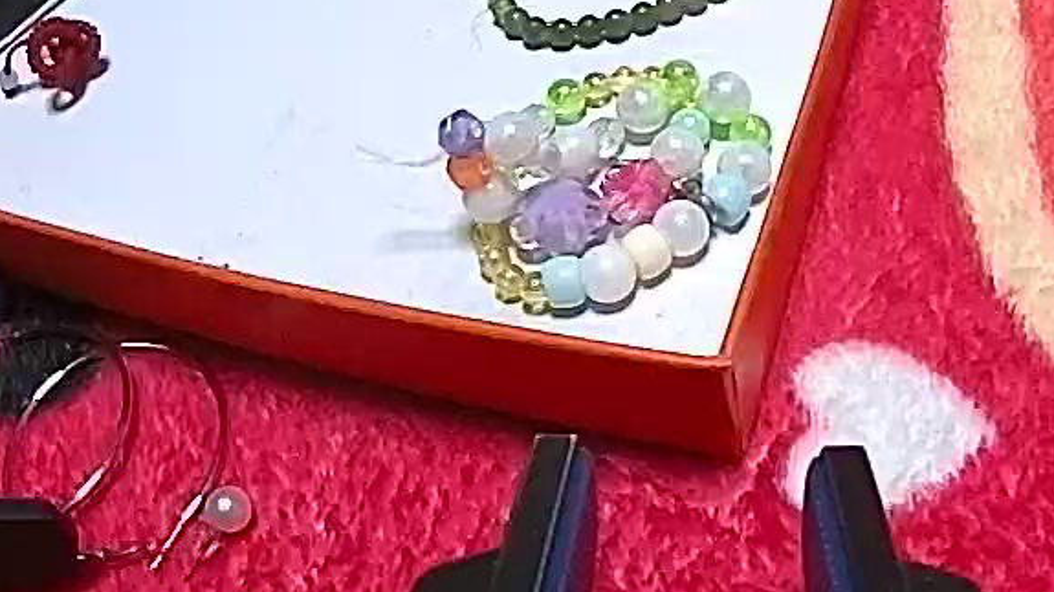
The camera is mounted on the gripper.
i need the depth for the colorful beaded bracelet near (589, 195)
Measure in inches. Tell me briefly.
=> The range from the camera to the colorful beaded bracelet near (589, 195) is 7.7 inches.
